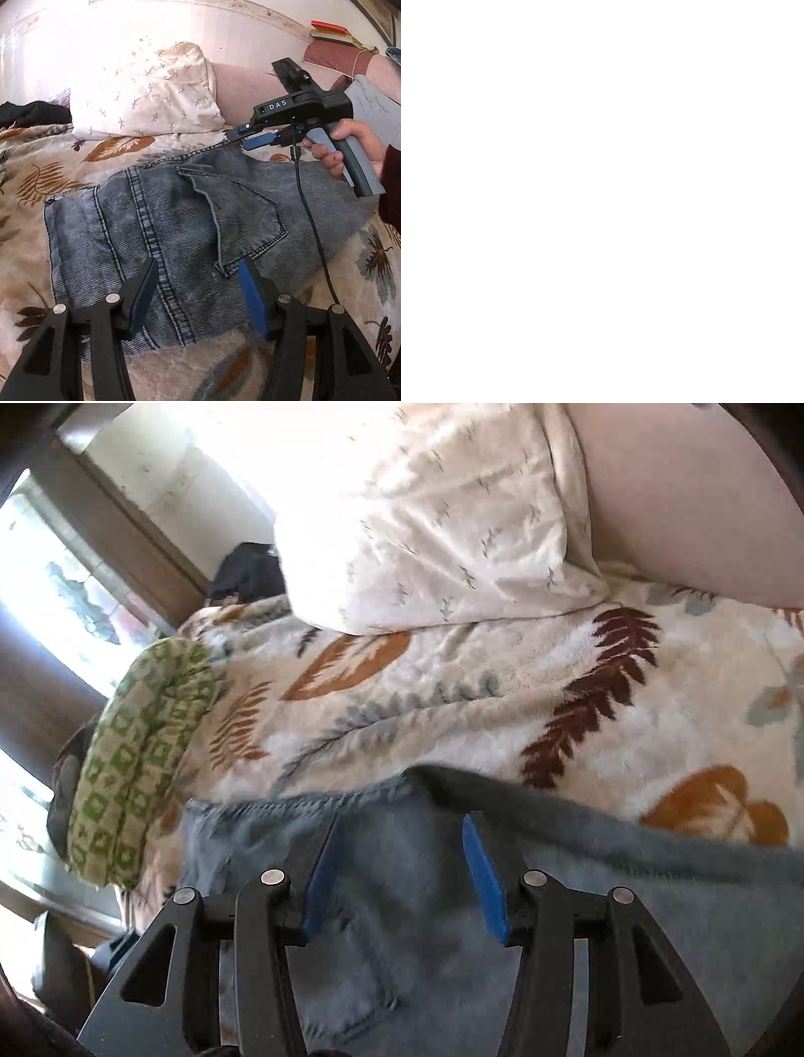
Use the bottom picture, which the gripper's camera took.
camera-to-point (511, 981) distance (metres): 0.115
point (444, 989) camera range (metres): 0.124
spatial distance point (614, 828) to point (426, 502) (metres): 0.272
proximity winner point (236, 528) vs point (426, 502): point (426, 502)
